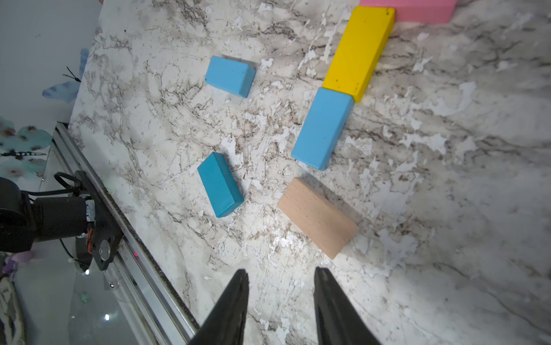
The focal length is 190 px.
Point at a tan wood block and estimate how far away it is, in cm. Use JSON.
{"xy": [314, 214], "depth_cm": 15.2}
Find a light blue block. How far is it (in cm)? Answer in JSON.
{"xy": [331, 104], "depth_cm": 15.2}
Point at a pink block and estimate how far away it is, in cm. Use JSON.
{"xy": [427, 12], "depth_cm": 13.0}
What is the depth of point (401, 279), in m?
0.136
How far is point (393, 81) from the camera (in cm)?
14.6
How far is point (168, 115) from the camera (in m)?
0.275
